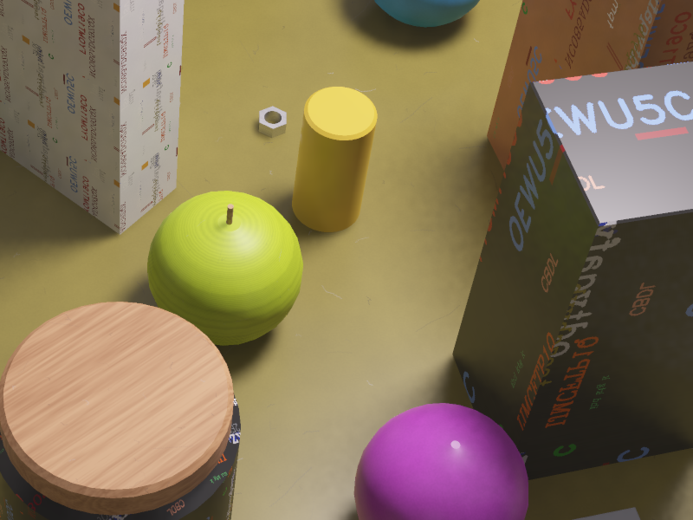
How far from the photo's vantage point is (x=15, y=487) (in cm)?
52.5

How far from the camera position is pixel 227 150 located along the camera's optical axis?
751 mm

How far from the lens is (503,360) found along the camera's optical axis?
629 millimetres

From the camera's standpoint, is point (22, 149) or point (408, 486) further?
point (22, 149)

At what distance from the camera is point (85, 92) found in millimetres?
657

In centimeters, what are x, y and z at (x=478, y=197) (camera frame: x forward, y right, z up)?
(75.0, 6.2, 3.0)

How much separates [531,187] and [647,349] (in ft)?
0.258

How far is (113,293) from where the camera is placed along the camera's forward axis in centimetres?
69.2

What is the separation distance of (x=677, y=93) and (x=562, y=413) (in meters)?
0.135

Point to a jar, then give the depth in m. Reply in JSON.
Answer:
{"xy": [117, 419], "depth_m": 0.524}

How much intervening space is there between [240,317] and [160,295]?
35 mm

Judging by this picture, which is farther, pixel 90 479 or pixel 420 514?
pixel 420 514

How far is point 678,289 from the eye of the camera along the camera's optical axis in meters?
0.568

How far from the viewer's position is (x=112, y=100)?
64.8 cm

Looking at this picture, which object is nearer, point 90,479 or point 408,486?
point 90,479

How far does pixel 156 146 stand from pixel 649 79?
0.750 ft

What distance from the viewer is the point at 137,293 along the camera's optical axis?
693 mm

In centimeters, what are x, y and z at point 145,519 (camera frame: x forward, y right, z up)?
(52.2, -6.6, -8.5)
